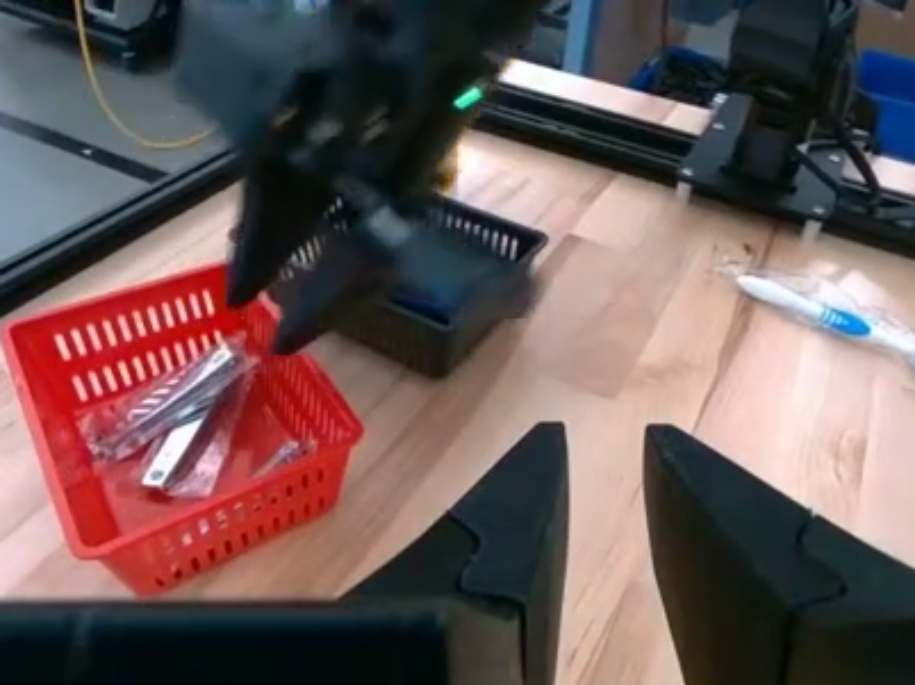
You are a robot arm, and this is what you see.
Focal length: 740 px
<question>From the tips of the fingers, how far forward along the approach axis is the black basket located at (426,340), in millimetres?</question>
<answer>About 276 mm</answer>
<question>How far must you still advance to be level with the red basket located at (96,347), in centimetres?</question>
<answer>About 24.4 cm</answer>
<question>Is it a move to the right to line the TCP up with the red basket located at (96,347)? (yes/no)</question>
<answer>No</answer>
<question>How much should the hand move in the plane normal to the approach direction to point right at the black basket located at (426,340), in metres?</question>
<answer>0.073 m left, 0.083 m down</answer>
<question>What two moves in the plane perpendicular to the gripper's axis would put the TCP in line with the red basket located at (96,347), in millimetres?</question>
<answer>233 mm left, 75 mm down</answer>
